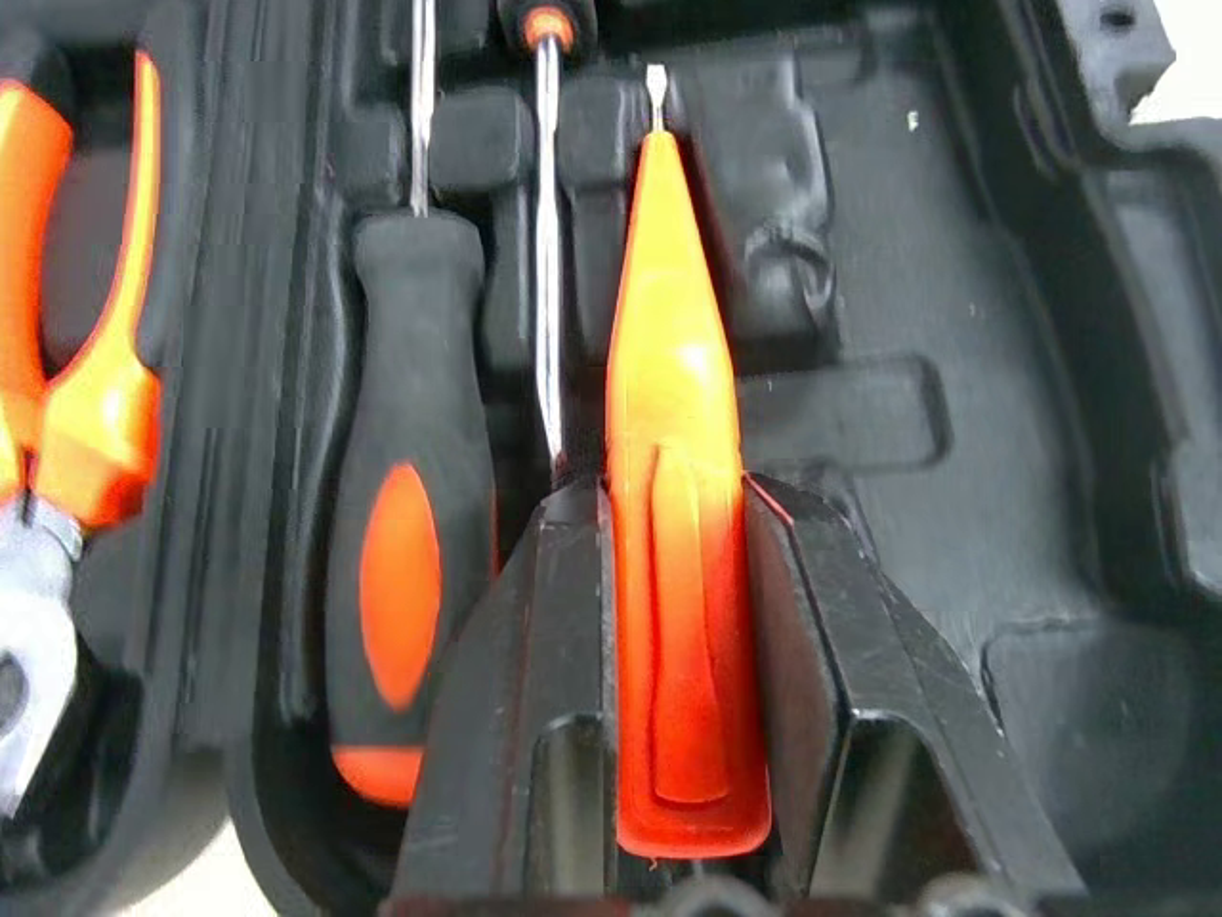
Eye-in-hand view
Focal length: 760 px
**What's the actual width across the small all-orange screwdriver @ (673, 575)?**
Width-wise, the small all-orange screwdriver @ (673, 575) comes in at 0.6in.

